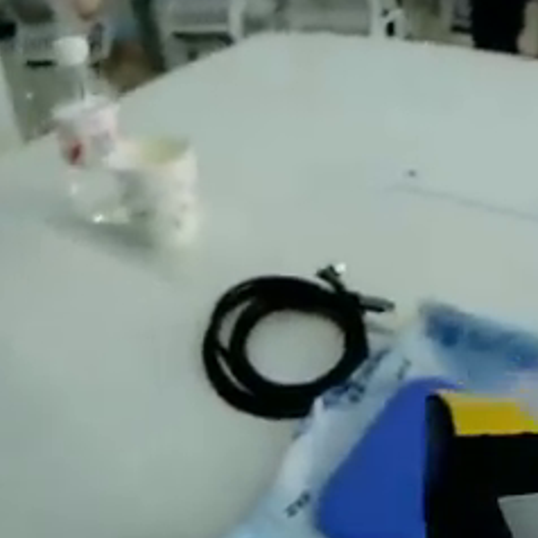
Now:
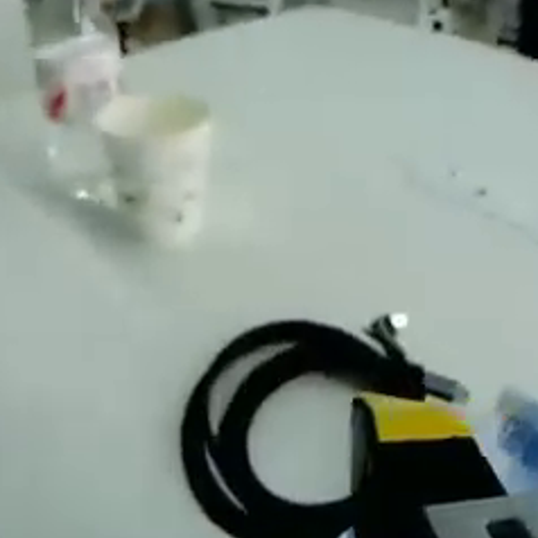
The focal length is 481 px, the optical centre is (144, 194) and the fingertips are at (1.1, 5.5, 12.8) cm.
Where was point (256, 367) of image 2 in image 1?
[246, 307]
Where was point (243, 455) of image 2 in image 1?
[244, 360]
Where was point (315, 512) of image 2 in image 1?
[299, 388]
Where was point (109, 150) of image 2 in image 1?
[119, 181]
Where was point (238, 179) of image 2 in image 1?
[222, 193]
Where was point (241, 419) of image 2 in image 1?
[240, 339]
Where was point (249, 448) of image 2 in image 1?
[248, 355]
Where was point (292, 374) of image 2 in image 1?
[271, 309]
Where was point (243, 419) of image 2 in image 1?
[241, 338]
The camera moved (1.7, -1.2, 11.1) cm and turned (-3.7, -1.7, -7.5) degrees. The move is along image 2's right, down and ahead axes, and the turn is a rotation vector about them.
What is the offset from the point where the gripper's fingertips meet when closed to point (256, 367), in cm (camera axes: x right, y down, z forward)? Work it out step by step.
Same point in image 1: (246, 307)
Lens distortion: large, but it mostly cancels out here
With the camera's turn undone = (246, 307) rotated by (3.7, 1.7, 7.5) degrees = (246, 288)
Parallax in y = 288 - 367 = -79 px
Pixels from centre = 288 - 194 = 94 px
Depth = (focal length * move down - pixels from centre * move ahead) / parallax = (481 * (-1.2) - 94 * 11.1) / (-79) = (-577.2 - 1043.4) / (-79) = -1620.6 / (-79) = 20.5 cm
Right of the camera ~ 5.1 cm
Down from the camera ~ 7.9 cm
Offset = (right, down, depth) - fingertips = (5.1, 7.9, 20.5) - (1.1, 5.5, 12.8) = (4.0, 2.4, 7.7) cm
Between the fingers? no
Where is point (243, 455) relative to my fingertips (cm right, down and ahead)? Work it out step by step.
Same point in image 1: (244, 360)
Lens distortion: too large to triangulate
Estimated depth ~ 16.3 cm
Right of the camera ~ 3.8 cm
Down from the camera ~ 10.1 cm
Offset = (right, down, depth) - fingertips = (3.8, 10.1, 16.3) - (1.1, 5.5, 12.8) = (2.7, 4.6, 3.5) cm
Between the fingers? no
